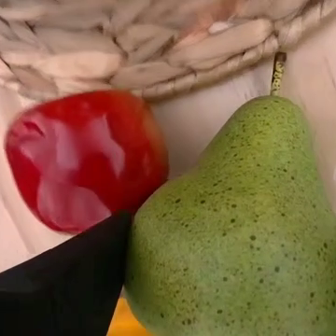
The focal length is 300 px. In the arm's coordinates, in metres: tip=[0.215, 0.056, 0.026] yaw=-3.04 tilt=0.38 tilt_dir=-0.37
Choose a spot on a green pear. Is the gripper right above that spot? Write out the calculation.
Green pear: pixel (246, 234)
Where the gripper would land: (240, 220)
Gap right in the image ≈ 0.010 m
Gap up in the image ≈ 0.009 m (measured in the arm's xy plane; from this camera angle, the point appears below the landing spot)
Image right, in the arm's axes = (cos(yaw), sin(yaw)) = (cos(-3.04), sin(-3.04)) = (-0.995, -0.101)
Image up, in the arm's axes = (-sin(yaw), cos(yaw)) = (0.101, -0.995)
Move = gap right · image right + gap up · image up = 0.010 · (-0.995, -0.101) + 0.009 · (0.101, -0.995) = (-0.009, -0.010) m
Goal = tip + move = (0.215, 0.056) + (-0.009, -0.010) = (0.206, 0.046) m
Length of the move = √((-0.009)² + (-0.010)²) = 0.013 m
Lined up (within 0.02 m)? 0.013 < 0.02, so yes
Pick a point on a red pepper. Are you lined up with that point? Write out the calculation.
Red pepper: pixel (84, 158)
Where the gripper would land: (240, 220)
Gap right in the image ≈ -0.056 m
Gap up in the image ≈ 0.021 m
Image right, in the arm's axes = (cos(yaw), sin(yaw)) = (cos(-3.04), sin(-3.04)) = (-0.995, -0.101)
Image up, in the arm's axes = (-sin(yaw), cos(yaw)) = (0.101, -0.995)
Move = gap right · image right + gap up · image up = -0.056 · (-0.995, -0.101) + 0.021 · (0.101, -0.995) = (0.058, -0.015) m
Goal = tip + move = (0.215, 0.056) + (0.058, -0.015) = (0.273, 0.041) m
Length of the move = √(0.058² + (-0.015)²) = 0.060 m
Lined up (within 0.02 m)? 0.060 ≥ 0.02, so no
